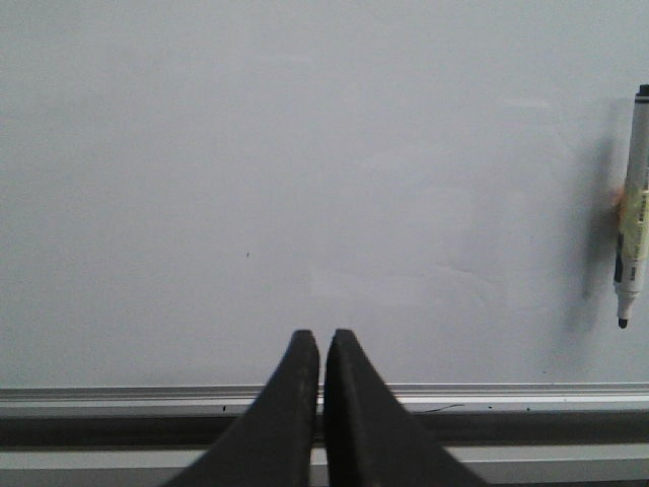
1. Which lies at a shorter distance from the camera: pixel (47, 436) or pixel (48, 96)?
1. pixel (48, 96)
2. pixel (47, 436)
1. pixel (48, 96)
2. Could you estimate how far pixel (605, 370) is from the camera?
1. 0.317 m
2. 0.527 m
1. 0.317 m
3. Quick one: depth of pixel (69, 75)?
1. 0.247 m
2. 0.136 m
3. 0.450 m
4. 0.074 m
1. 0.247 m
